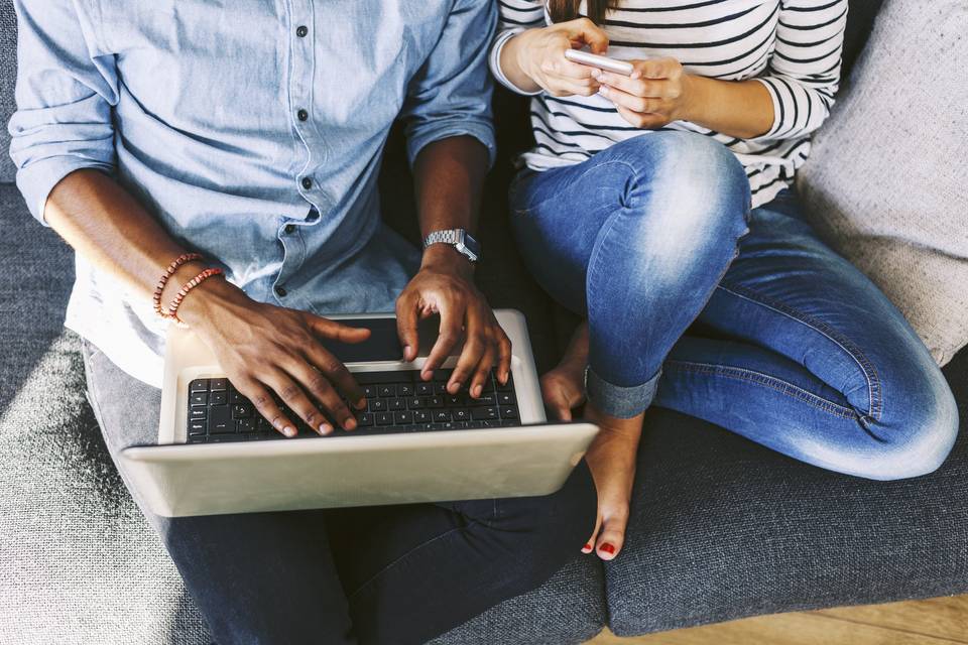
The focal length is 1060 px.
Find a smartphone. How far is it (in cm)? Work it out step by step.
Location: (599, 61)
Edge pixels: (565, 52), (632, 70)
Apparent span = √((632 - 565)² + (70 - 52)²) = 69 px
Actual span ≈ 7.1 cm
Distance from the camera = focal length × actual span / apparent span = 1060 × 7.1 / 69 = 109.1 cm
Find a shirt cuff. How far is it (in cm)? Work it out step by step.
Location: (49, 178)
Edge pixels: (21, 194), (109, 163)
Apparent span = √((109 - 21)² + (194 - 163)²) = 93 px
Actual span ≈ 9.6 cm
Distance from the camera = focal length × actual span / apparent span = 1060 × 9.6 / 93 = 109.4 cm
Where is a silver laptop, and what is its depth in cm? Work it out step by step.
Location: (358, 459)
Edge pixels: (120, 455), (592, 426)
Apparent span = √((592 - 120)² + (455 - 426)²) = 473 px
Actual span ≈ 43.5 cm
Distance from the camera = focal length × actual span / apparent span = 1060 × 43.5 / 473 = 97.5 cm
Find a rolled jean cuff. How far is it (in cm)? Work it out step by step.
Location: (619, 395)
Edge pixels: (585, 392), (654, 397)
Apparent span = √((654 - 585)² + (397 - 392)²) = 69 px
Actual span ≈ 8.2 cm
Distance from the camera = focal length × actual span / apparent span = 1060 × 8.2 / 69 = 126.0 cm
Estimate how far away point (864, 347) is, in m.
1.241
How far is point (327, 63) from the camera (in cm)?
111.3
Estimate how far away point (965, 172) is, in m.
1.259
